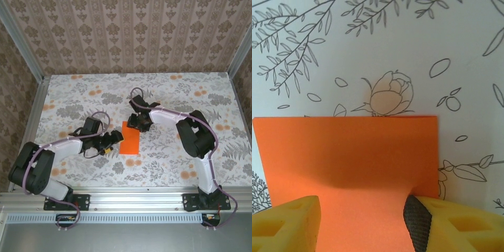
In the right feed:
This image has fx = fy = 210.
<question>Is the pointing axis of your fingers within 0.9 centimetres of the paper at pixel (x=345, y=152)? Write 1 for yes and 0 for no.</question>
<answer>0</answer>
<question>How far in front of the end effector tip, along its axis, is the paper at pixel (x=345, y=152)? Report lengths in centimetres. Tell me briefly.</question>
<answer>I'd say 1.2 centimetres.</answer>
